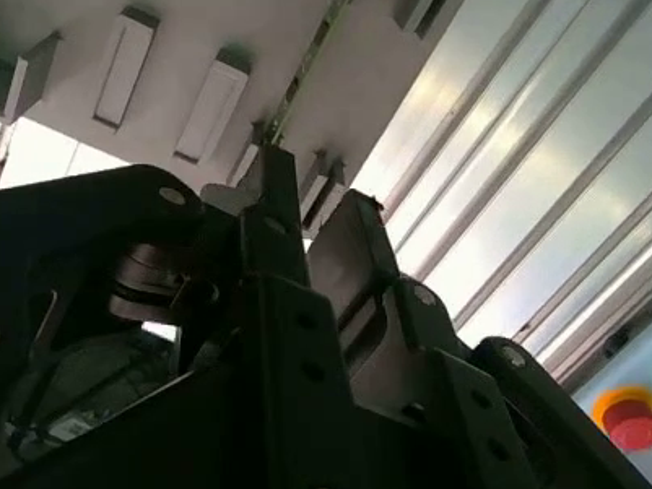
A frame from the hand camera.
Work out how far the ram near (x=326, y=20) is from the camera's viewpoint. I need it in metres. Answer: 0.291 metres
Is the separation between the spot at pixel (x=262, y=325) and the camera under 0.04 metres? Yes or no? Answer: No
